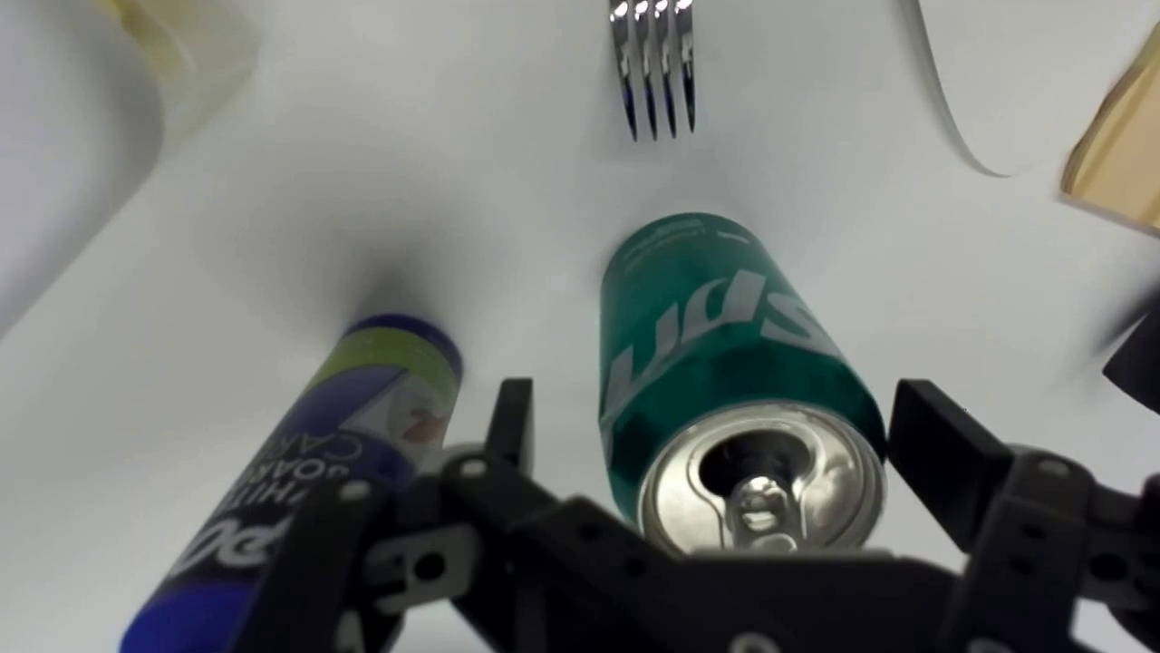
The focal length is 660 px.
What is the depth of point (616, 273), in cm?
22.2
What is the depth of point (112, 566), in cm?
30.4
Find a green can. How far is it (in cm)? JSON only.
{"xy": [734, 382], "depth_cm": 14.6}
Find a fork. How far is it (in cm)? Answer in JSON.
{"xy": [645, 55], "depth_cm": 19.9}
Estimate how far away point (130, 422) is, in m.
0.269
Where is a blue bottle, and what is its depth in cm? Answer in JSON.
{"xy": [307, 453], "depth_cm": 16.8}
